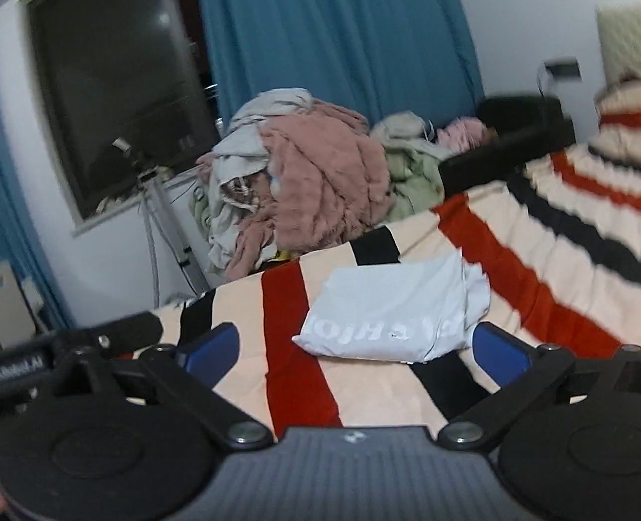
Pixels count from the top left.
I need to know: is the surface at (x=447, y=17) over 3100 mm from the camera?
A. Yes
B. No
B
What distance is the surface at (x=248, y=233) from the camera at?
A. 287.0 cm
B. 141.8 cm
B
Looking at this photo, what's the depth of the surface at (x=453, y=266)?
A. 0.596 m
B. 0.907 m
A
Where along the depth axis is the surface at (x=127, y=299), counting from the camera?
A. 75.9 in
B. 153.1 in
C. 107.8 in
A
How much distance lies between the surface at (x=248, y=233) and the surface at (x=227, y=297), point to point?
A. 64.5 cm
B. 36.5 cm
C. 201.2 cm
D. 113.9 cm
A
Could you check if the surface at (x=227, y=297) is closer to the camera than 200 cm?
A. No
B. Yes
B
